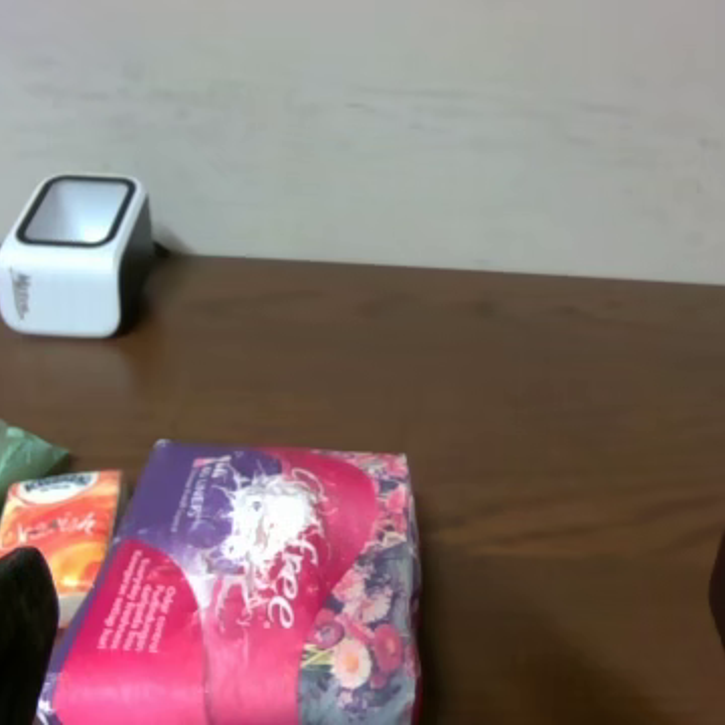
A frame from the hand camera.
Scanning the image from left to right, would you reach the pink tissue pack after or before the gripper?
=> Before.
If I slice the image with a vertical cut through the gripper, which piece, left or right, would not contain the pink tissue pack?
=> Right.
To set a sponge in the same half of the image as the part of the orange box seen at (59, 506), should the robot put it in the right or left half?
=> Left.
